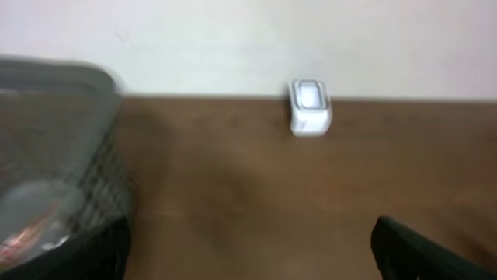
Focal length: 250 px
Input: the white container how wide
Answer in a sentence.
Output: For the white container, the width is 10.0 cm.
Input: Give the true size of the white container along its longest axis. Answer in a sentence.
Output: From one end to the other, the white container is roughly 14.3 cm.
